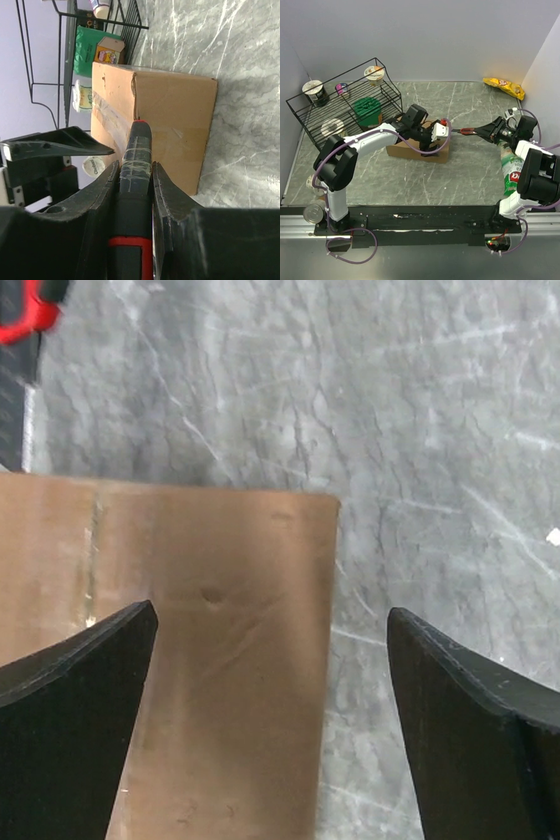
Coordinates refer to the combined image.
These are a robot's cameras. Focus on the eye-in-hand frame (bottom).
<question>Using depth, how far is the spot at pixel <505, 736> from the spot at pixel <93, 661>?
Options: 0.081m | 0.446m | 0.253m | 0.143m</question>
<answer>0.081m</answer>
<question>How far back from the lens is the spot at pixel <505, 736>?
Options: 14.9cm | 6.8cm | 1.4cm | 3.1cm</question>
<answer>6.8cm</answer>
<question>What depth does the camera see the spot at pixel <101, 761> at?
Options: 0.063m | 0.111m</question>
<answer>0.111m</answer>
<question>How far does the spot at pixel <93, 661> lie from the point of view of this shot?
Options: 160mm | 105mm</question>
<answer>105mm</answer>
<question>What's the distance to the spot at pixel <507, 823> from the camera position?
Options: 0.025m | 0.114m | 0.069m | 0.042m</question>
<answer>0.069m</answer>
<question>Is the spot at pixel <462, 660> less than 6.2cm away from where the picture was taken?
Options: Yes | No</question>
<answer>No</answer>
